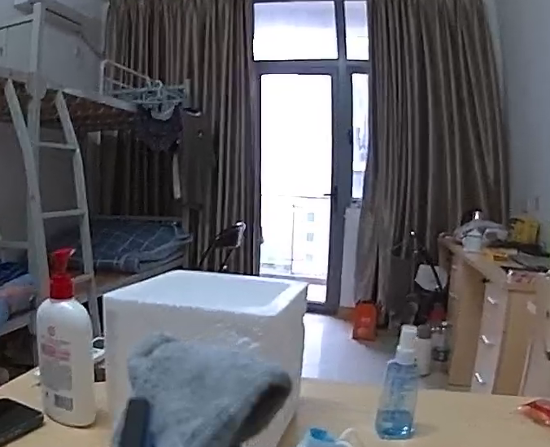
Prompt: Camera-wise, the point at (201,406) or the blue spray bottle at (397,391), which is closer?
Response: the point at (201,406)

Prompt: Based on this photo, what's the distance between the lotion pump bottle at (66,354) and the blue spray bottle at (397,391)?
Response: approximately 1 ft

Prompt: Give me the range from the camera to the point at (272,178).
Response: approximately 13 ft

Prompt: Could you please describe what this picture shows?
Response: A dorm-like room with a bunk bed, long curtains and a glass door, seen across a table holding a white foam box, bottles and a grey fuzzy cloth item.

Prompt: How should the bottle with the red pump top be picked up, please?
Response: Grip its body, not the pump.

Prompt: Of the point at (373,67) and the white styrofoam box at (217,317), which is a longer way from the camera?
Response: the point at (373,67)

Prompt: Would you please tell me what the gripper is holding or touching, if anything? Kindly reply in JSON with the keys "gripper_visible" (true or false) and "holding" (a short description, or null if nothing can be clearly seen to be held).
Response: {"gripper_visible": false, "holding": null}

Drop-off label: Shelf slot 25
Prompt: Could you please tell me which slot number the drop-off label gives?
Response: The label gives slot 25.

